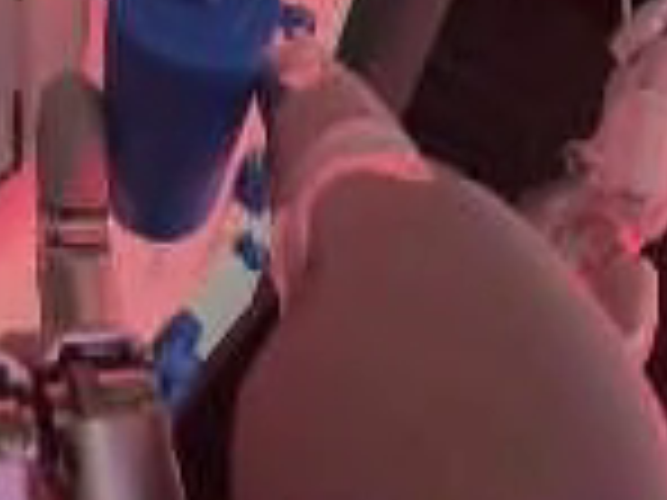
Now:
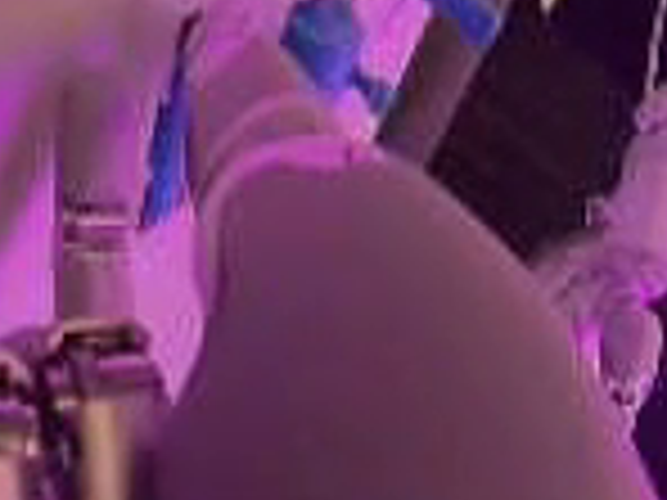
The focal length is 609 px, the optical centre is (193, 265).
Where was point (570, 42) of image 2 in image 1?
out of view
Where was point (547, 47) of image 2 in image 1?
out of view
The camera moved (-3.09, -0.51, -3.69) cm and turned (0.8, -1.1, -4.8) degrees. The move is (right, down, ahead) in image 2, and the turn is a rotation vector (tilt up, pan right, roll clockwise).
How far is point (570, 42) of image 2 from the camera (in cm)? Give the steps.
In image 1: out of view, so can't triangulate
Estimated depth: about 177.4 cm
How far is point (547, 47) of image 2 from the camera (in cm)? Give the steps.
In image 1: out of view, so can't triangulate
Estimated depth: about 178.7 cm
